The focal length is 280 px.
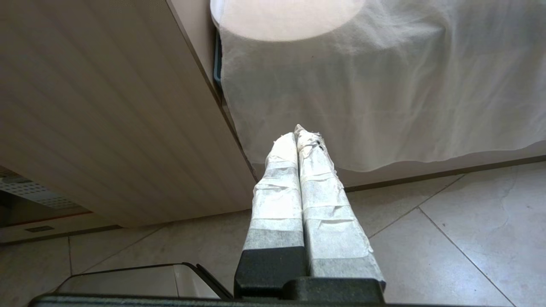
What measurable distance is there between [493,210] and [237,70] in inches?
27.48

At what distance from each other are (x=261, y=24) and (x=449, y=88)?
307 millimetres

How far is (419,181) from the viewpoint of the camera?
2.381ft

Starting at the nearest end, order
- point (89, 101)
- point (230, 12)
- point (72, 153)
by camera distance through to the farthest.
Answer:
point (89, 101)
point (230, 12)
point (72, 153)

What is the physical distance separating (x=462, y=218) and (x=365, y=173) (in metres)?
0.266

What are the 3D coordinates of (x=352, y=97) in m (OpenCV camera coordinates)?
(0.120, -0.089, 0.422)

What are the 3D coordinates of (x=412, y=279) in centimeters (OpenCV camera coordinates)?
(31.4, 28.4, 61.6)

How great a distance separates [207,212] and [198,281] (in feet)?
0.904

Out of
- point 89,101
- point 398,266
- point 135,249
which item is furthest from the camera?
point 135,249

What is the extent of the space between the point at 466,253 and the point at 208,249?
0.634 meters

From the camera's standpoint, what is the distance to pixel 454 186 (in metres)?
0.708

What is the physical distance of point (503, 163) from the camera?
70.2 cm

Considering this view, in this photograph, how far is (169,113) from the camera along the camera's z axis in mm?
414

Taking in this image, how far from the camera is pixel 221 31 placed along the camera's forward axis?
397 mm

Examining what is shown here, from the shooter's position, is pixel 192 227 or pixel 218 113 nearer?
pixel 218 113

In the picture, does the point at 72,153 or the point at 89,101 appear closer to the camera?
the point at 89,101

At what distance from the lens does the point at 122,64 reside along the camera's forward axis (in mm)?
337

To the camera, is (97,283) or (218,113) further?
(97,283)

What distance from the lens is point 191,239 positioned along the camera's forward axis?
766 mm

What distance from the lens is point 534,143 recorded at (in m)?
0.621

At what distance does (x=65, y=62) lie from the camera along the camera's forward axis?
0.327 meters

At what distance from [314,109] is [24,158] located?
513mm

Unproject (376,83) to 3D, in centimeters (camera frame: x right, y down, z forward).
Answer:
(15.4, -10.8, 41.0)
